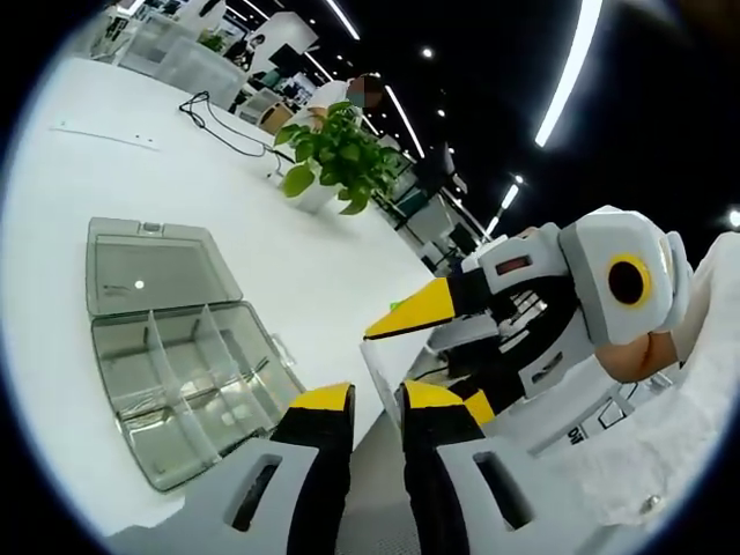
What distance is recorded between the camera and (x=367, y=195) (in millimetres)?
613

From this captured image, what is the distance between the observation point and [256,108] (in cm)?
197.1

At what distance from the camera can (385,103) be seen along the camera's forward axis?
14.479 ft

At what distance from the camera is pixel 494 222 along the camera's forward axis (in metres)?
5.205

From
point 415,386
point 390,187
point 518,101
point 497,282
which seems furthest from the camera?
point 518,101

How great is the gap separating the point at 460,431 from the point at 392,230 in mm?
1663

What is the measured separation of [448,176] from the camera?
1.848 meters

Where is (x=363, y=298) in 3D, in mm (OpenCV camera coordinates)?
(-26, 51, 544)

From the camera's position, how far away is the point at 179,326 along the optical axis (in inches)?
6.07

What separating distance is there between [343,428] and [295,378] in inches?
5.65

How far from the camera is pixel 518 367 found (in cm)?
11.1

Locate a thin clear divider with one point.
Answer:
(379, 376)

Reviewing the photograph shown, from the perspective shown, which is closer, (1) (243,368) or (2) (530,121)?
(1) (243,368)

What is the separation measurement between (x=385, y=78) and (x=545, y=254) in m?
5.426

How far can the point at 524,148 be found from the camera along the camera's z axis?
285.8cm

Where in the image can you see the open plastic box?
(152, 272)

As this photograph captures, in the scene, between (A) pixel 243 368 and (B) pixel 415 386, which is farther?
(A) pixel 243 368

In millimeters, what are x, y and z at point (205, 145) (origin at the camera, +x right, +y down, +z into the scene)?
(-412, -318, 418)

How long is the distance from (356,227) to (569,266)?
90.0 centimetres
